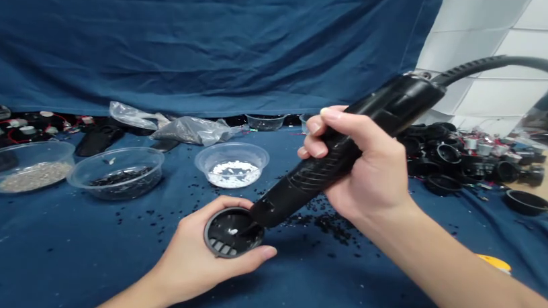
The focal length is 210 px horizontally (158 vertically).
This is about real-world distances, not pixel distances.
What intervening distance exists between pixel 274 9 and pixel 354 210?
0.582 metres

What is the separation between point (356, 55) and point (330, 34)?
110 millimetres

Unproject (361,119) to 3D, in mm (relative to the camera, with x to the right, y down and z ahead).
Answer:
(55, -29, 132)

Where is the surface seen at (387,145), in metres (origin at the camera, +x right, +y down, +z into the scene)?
(0.068, -0.007, 0.128)

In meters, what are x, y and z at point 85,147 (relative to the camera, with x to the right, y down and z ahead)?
(-0.432, -0.022, 0.496)

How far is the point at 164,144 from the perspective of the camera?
56.2cm

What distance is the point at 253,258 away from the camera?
207 mm

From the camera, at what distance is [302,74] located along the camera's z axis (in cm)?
60.0

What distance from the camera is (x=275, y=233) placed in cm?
34.0

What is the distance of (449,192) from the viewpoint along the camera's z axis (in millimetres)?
427

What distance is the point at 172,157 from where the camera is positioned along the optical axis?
19.85 inches

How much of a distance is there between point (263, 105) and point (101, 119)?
0.465m

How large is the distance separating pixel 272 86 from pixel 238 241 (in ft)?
1.799

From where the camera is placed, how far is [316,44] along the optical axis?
52.4 centimetres

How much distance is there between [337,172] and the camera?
0.574 feet

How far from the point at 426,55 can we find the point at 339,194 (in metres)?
0.672

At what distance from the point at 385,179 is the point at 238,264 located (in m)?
0.163

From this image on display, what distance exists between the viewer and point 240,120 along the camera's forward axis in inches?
26.68
